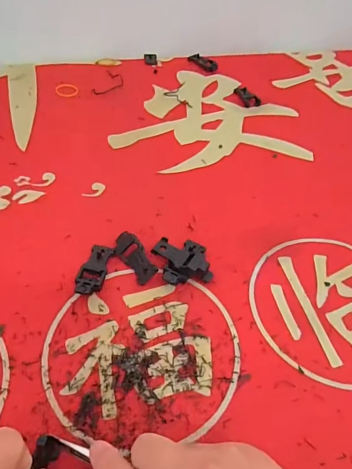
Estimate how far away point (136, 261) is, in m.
0.32
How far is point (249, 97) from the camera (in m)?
0.52
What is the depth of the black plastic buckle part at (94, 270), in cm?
31.1
